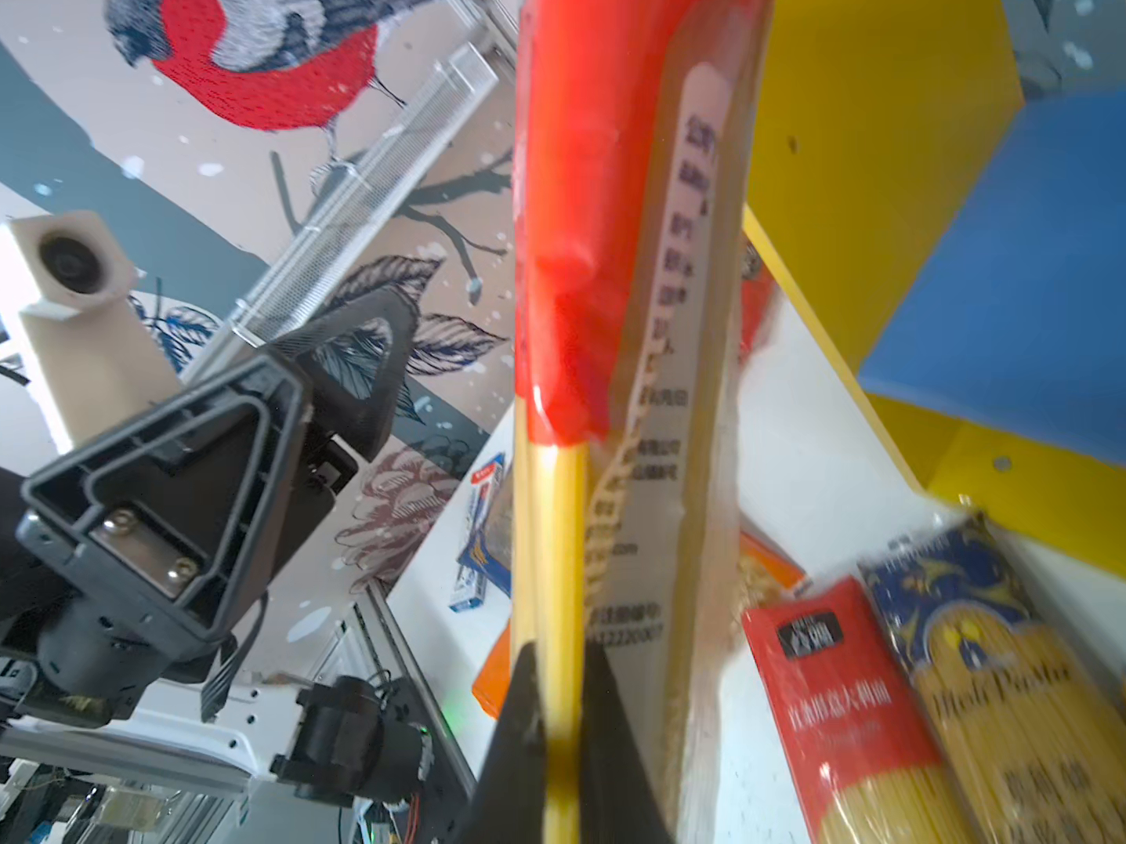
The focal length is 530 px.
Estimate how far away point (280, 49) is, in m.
0.67
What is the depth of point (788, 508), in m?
0.44
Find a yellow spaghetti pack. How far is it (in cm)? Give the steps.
Pixel: (1059, 780)
Endpoints: (950, 762), (1082, 670)
Span in pixels = √((1082 − 950)² + (762 − 670)²) = 161 px
Real span ≈ 7.7 cm
Depth = focal length × real span / span in pixels = 530 × 7.7 / 161 = 25.3 cm
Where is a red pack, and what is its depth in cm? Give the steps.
Pixel: (855, 734)
Endpoints: (778, 727), (908, 685)
Span in pixels = √((908 − 778)² + (727 − 685)²) = 137 px
Real span ≈ 8.0 cm
Depth = focal length × real span / span in pixels = 530 × 8.0 / 137 = 30.9 cm
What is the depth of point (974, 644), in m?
0.29
